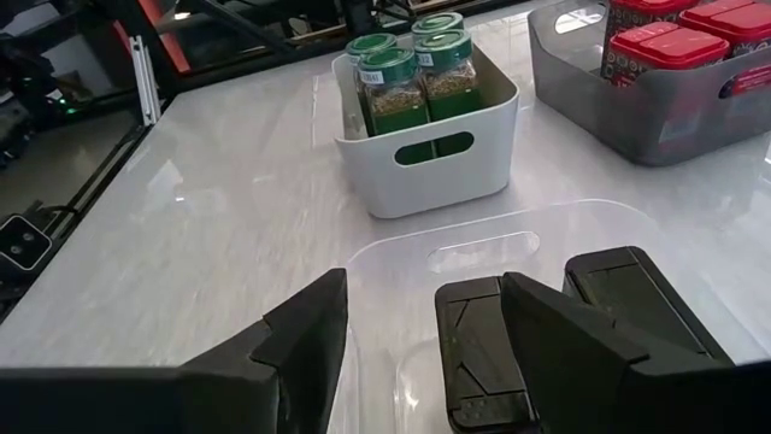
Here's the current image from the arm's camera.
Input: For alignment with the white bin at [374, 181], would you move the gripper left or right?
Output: Left, judging by the image.
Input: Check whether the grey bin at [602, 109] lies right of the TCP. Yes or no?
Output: yes
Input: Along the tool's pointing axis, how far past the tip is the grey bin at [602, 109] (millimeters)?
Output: Approx. 244 millimeters.
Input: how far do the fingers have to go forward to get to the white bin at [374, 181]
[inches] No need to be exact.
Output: About 8 inches, forward only.
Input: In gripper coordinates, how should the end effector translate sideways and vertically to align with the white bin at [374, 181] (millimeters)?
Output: It's 21 millimeters to the left and 23 millimeters down in the gripper's frame.
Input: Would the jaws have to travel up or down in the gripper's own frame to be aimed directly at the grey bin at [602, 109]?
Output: For pointing at the grey bin at [602, 109], the required vertical shift in the gripper's own frame is up.
